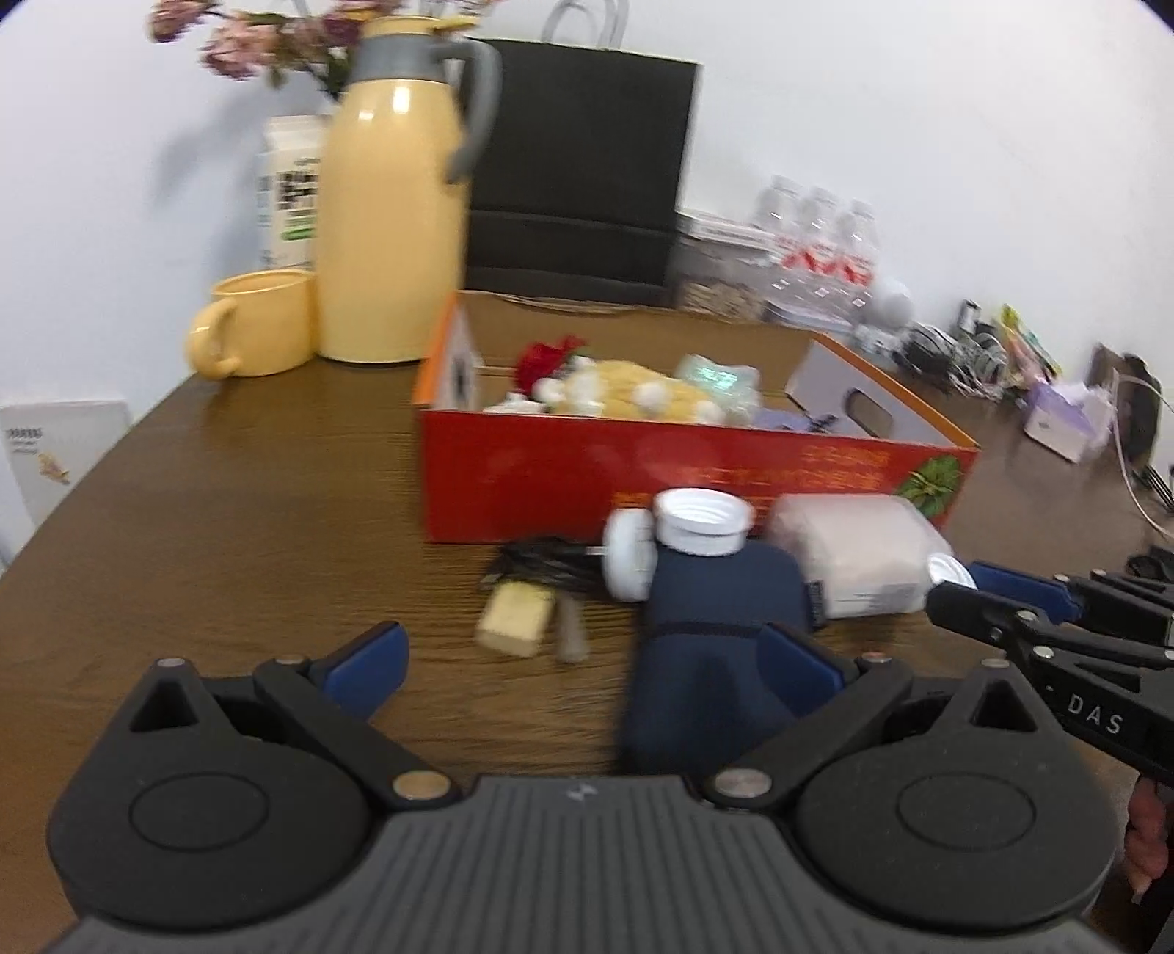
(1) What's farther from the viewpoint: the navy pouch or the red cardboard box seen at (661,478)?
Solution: the red cardboard box
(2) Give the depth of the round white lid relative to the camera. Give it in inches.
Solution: 8.6 inches
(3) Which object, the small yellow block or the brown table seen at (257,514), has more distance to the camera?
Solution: the brown table
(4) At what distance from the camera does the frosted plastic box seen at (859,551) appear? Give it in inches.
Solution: 8.9 inches
